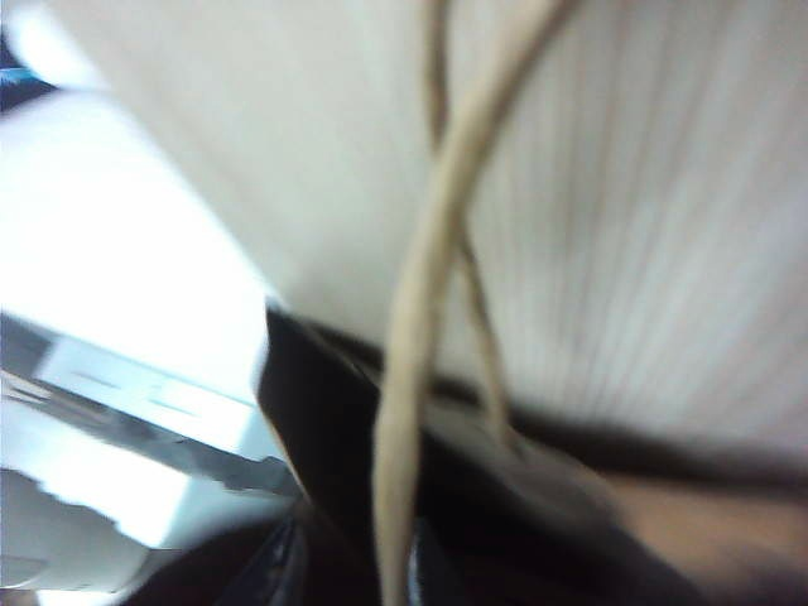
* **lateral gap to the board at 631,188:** 0.03 meters to the right
